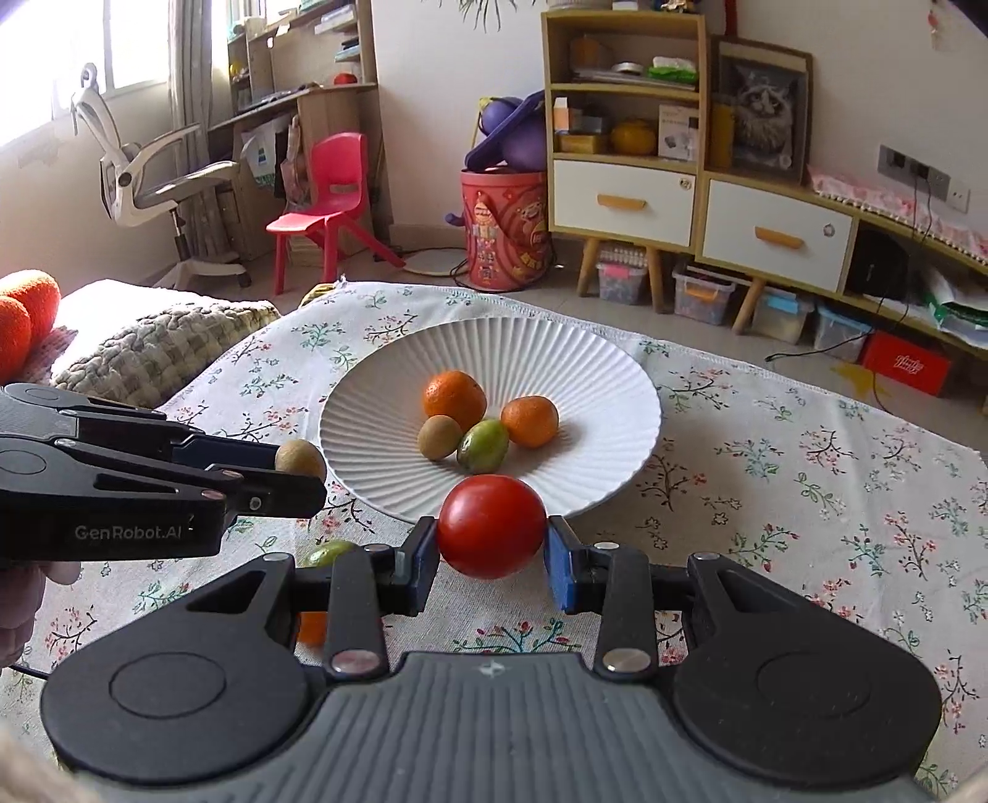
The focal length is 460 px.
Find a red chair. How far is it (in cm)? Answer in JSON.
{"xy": [328, 204], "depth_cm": 134.7}
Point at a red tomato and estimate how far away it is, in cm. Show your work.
Location: (493, 525)
Edge pixels: (479, 578), (503, 476)
Span in the image = √((503 - 479)² + (578 - 476)²) = 105 px
True span ≈ 3.1 cm
Distance from the camera = focal length · true span / span in the image = 460 · 3.1 / 105 = 13.6 cm
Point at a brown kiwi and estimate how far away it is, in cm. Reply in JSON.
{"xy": [300, 461], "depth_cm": 17.9}
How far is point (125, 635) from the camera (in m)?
0.047
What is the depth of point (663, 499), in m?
0.259
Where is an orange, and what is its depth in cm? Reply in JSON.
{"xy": [312, 627], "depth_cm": 18.5}
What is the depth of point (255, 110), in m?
1.301
